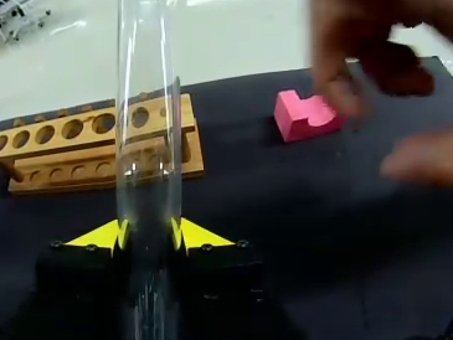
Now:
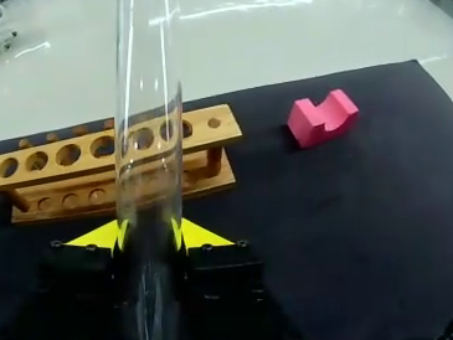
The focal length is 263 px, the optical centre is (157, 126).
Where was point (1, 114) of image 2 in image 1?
[32, 91]
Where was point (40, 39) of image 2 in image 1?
[74, 17]
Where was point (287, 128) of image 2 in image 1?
[273, 119]
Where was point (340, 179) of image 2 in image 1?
[321, 179]
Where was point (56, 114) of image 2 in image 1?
[85, 92]
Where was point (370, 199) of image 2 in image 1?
[352, 205]
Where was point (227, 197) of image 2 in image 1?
[195, 184]
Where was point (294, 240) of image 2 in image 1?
[254, 236]
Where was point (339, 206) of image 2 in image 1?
[313, 208]
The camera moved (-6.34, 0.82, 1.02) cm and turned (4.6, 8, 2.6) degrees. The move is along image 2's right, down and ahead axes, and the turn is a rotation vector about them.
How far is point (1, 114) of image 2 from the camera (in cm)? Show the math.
Match in image 1: (32, 91)
Lens distortion: too large to triangulate
Estimated depth ≈ 170.3 cm
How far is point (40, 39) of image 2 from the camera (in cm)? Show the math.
Match in image 1: (74, 17)
Lens distortion: too large to triangulate
Estimated depth ≈ 248.2 cm
